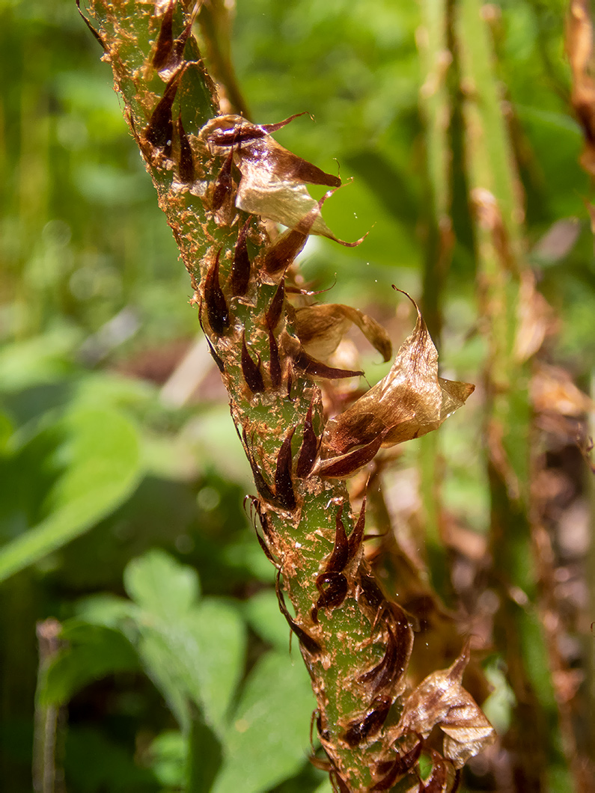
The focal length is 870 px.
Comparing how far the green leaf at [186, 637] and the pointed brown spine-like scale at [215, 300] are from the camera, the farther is the green leaf.
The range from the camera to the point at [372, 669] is seventy-four millimetres.
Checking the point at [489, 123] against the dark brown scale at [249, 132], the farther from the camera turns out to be the point at [489, 123].
